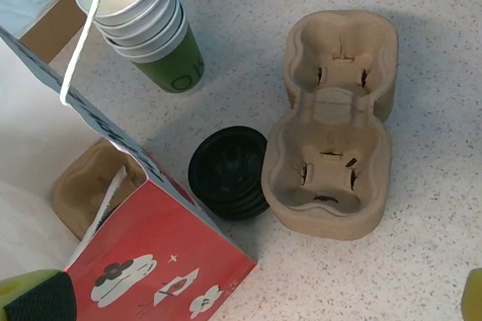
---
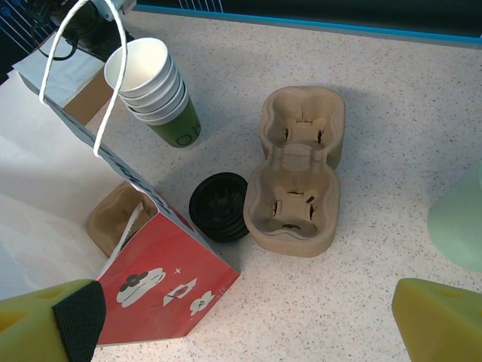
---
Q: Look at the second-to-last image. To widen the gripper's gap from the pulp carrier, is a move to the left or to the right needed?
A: right
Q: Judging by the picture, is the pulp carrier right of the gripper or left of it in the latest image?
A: left
